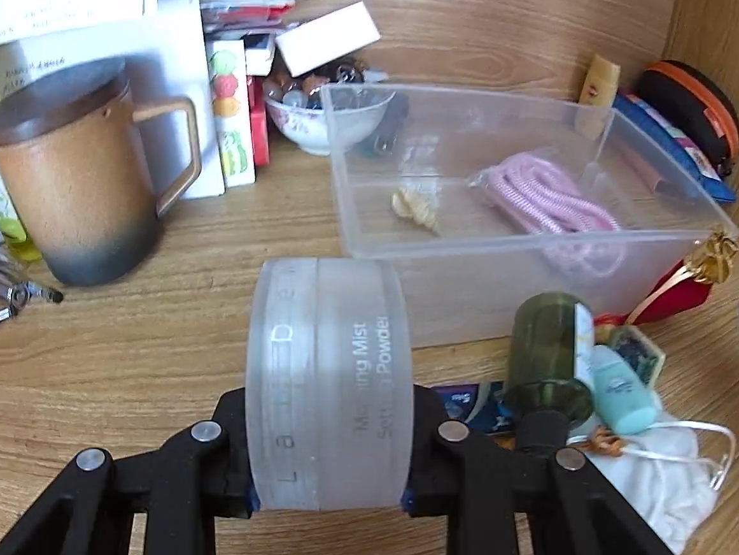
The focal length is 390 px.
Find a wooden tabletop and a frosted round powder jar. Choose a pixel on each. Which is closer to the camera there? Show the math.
Wooden tabletop: pixel (109, 369), depth ≈ 17.0 cm
Frosted round powder jar: pixel (329, 389), depth ≈ 7.2 cm
Depths: 7.2 < 17.0
Answer: frosted round powder jar
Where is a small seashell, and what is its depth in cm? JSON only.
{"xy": [415, 210], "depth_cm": 24.2}
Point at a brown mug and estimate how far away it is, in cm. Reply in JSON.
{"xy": [77, 191], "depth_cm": 16.3}
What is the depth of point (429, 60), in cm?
34.2
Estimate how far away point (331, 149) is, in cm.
17.8
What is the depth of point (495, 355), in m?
0.18
